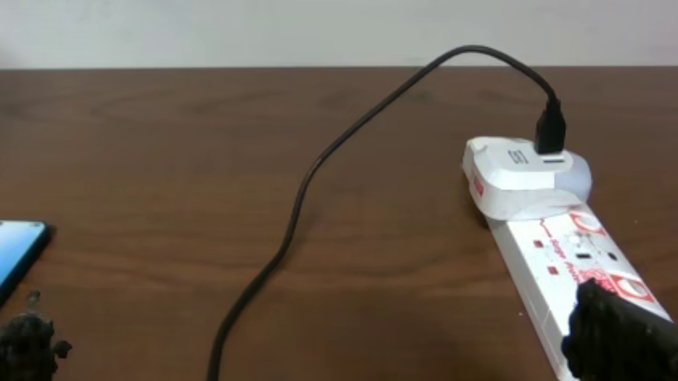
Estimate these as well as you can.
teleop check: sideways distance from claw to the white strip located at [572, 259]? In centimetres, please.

16.1 right

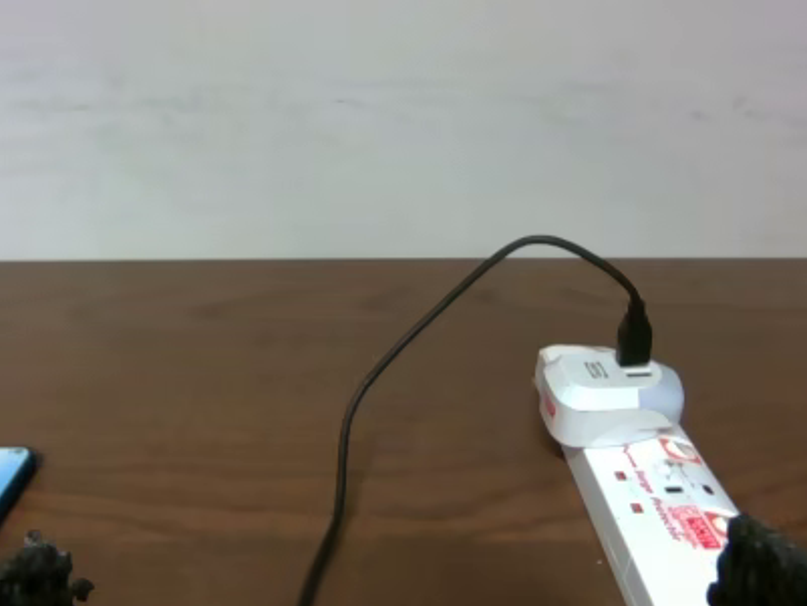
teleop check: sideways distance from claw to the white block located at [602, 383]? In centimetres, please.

11.5 right

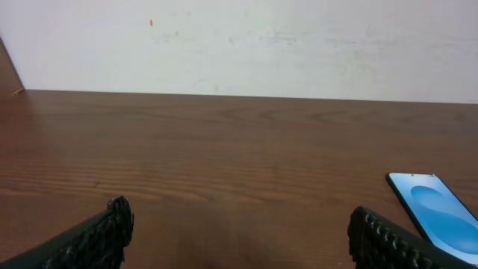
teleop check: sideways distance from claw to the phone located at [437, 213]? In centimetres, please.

24.6 right

